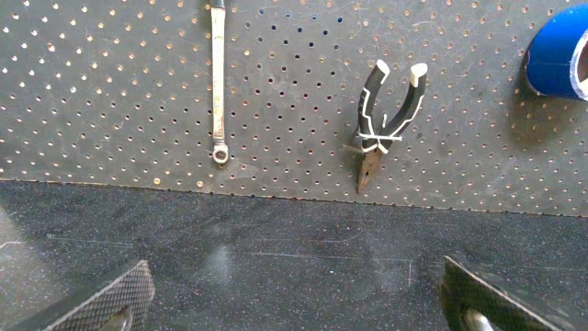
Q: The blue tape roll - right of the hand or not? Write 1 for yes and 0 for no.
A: 1
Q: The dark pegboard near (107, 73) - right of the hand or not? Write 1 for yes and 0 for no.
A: 0
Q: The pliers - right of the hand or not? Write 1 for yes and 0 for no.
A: 1
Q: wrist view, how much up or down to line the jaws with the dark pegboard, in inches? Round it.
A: Up by 1 in
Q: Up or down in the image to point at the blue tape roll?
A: Up
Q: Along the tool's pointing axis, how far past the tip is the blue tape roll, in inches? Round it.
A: Approximately 10 in
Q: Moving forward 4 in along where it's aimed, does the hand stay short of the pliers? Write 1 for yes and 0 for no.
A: 1
